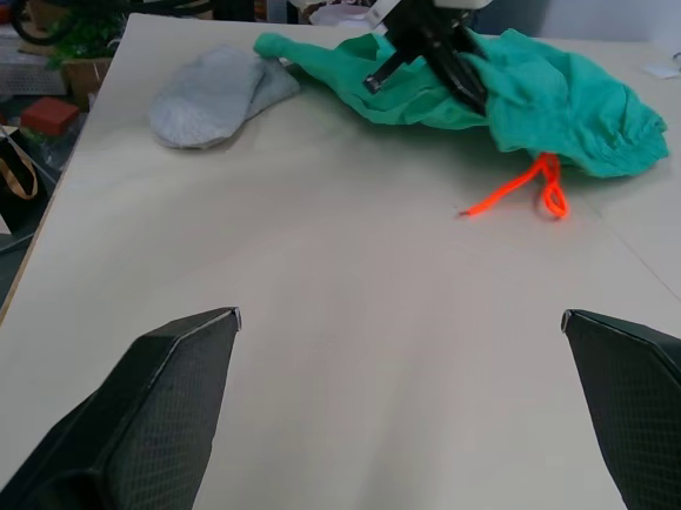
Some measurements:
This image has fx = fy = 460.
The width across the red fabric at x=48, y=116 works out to 10.0 cm.
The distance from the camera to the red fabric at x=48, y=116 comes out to 99.9 cm.
